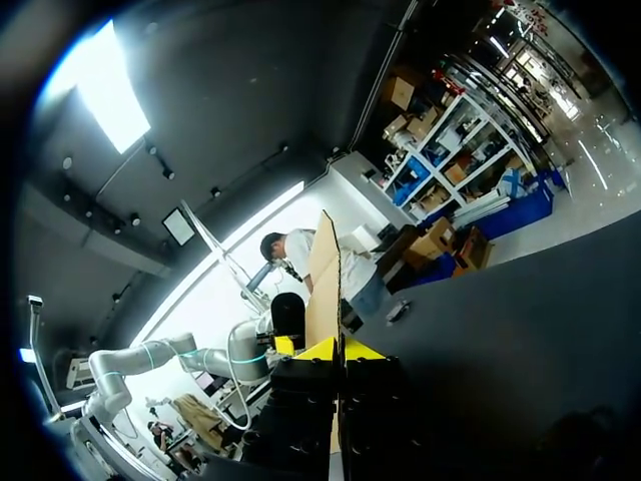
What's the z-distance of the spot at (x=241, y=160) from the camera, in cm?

281 centimeters

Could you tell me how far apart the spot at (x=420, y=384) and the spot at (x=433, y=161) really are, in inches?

112 inches

